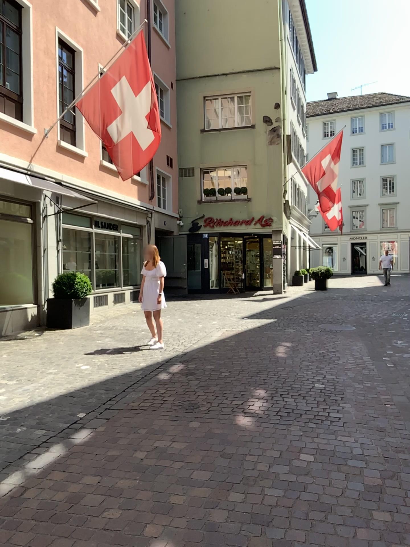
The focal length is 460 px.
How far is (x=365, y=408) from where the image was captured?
4.21 m

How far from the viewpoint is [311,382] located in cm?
491

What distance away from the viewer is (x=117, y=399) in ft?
15.2

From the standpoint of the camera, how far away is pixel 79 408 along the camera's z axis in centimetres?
441

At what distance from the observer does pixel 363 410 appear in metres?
4.15

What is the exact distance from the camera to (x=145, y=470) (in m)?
3.03

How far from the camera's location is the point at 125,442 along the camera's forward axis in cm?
352

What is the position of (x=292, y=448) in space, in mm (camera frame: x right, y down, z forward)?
(629, 1282, 3320)

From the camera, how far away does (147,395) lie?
4.68 m

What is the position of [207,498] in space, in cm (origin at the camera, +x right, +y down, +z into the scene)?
(1, 131, 266)

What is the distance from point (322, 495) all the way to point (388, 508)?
360 millimetres

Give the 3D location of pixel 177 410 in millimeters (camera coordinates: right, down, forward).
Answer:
(-261, 1263, 4180)

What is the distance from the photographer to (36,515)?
2510 mm

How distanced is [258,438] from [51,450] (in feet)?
5.10
